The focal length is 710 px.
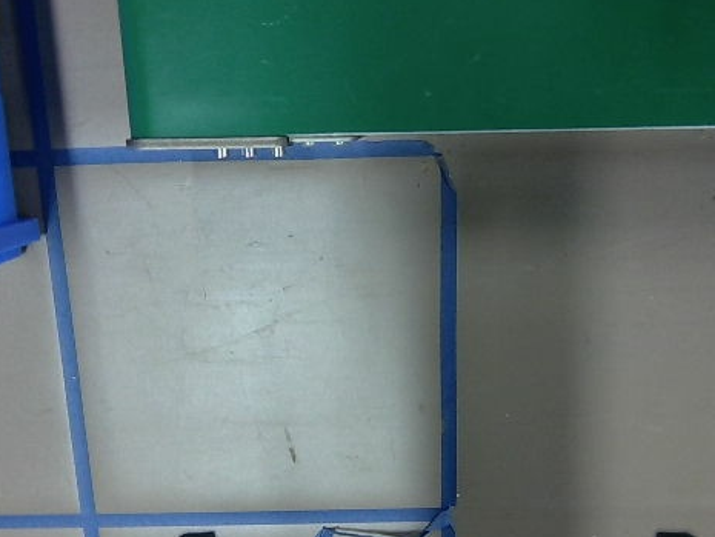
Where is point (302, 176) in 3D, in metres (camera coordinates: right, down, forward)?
(-0.033, -0.055, 0.431)

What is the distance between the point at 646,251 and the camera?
0.431 metres

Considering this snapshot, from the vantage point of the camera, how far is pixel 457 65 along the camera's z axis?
347mm

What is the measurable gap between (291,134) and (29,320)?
22.3cm

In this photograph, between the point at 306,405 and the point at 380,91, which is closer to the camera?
the point at 380,91

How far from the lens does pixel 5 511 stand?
0.484 meters

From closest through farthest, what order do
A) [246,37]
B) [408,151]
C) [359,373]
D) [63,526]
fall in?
1. [246,37]
2. [408,151]
3. [359,373]
4. [63,526]

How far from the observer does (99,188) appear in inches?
17.25

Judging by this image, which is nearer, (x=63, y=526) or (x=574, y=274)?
(x=574, y=274)

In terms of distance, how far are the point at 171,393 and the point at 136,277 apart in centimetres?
7.8

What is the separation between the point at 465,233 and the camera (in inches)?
17.08

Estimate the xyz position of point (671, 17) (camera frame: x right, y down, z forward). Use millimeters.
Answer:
(150, -120, 339)

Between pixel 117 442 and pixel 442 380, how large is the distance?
0.216m

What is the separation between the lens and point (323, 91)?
0.353 metres

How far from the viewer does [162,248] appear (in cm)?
44.4

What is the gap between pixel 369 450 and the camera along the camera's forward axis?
1.522ft

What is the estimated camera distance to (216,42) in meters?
0.351

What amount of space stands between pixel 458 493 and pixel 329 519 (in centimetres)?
8.8

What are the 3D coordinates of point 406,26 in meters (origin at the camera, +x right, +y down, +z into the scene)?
(0.024, -0.116, 0.345)

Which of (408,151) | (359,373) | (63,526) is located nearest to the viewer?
(408,151)

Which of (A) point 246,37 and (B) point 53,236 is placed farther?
(B) point 53,236

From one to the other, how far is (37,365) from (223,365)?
0.119 meters

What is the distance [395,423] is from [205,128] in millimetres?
222
